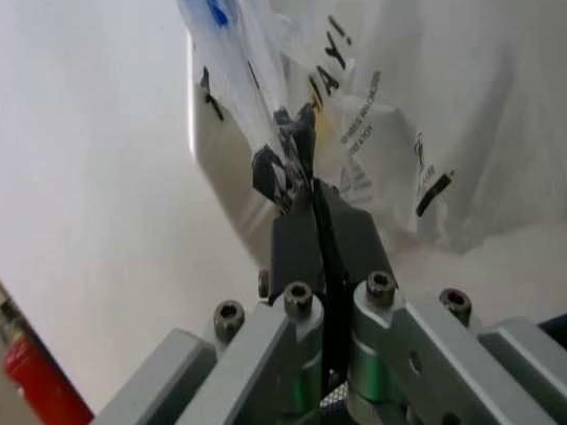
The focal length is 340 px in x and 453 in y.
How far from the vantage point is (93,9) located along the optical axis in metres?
0.467

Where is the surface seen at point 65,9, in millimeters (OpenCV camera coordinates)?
(-317, -221, 481)

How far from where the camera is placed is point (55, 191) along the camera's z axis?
0.610 m

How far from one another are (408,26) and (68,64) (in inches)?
19.28

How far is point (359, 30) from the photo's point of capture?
1.092ft

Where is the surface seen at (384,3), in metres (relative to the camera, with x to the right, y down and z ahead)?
(0.097, -0.150, 0.321)

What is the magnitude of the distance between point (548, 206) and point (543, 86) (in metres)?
0.100

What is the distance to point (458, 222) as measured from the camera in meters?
0.369

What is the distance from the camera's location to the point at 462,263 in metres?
0.421

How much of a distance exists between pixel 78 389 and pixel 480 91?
3.043 feet

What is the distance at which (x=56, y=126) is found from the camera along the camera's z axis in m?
0.558

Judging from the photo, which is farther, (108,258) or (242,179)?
(108,258)

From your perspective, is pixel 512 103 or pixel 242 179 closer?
pixel 512 103

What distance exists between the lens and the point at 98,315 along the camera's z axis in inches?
26.98

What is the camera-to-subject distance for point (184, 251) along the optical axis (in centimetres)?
55.8

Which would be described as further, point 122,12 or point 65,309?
point 65,309

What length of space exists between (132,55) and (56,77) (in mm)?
157
